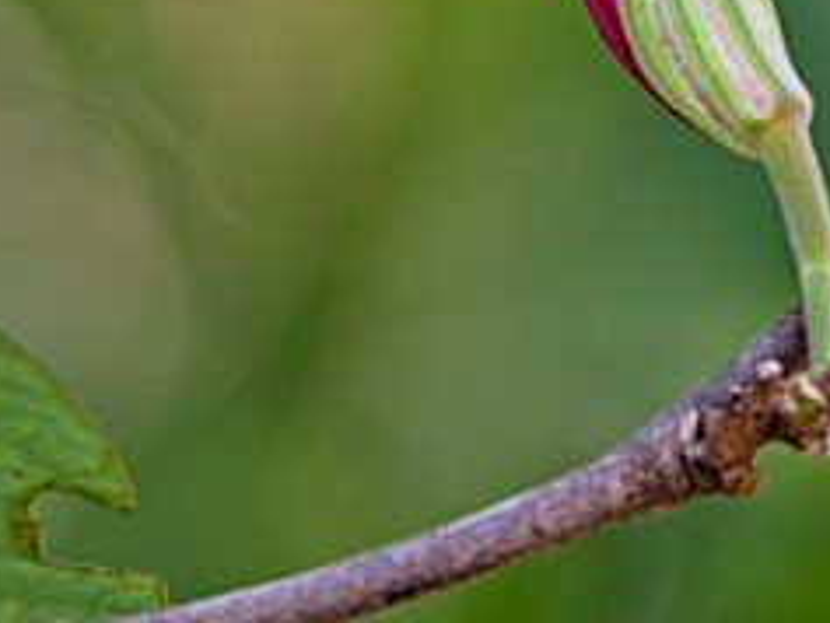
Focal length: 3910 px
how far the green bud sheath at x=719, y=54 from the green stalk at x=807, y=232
About 1.7 centimetres
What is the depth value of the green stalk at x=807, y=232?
About 29.1 centimetres
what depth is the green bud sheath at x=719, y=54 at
About 29.9 centimetres
